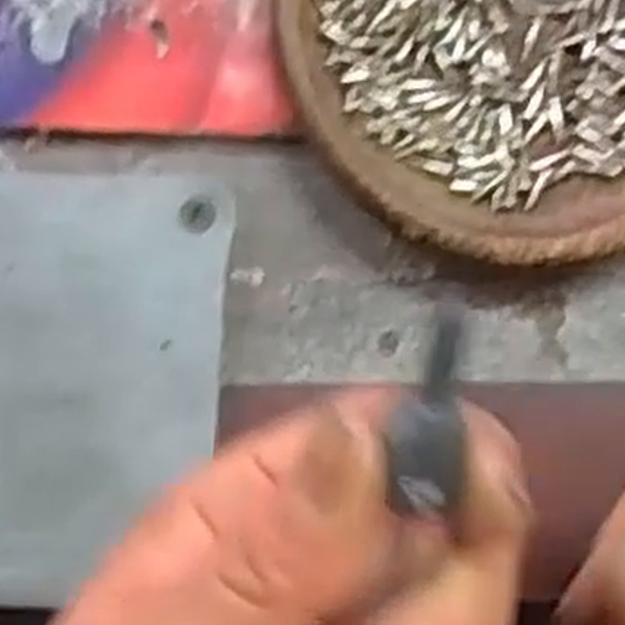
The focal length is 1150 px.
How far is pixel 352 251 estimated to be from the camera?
269 mm

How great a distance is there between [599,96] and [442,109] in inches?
1.44

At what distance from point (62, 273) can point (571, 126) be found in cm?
11.9

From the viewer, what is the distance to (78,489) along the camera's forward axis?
258mm

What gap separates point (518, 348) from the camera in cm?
26.7

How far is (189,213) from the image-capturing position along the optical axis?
264 mm

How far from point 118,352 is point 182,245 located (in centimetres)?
2.8

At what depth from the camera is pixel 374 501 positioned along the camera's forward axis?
6.88 inches

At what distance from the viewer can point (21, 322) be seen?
0.853ft

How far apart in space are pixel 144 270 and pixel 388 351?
0.06 metres

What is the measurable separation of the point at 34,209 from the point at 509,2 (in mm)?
117

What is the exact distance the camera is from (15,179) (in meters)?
0.27

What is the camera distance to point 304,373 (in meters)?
0.27

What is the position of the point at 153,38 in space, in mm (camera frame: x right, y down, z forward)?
(-36, -63, 271)

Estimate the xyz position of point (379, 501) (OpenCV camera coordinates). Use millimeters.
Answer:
(10, 29, 175)

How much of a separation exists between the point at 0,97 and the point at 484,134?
111mm

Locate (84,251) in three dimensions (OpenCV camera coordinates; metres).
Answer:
(-0.050, -0.014, 0.262)

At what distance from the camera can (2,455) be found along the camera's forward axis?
258 millimetres
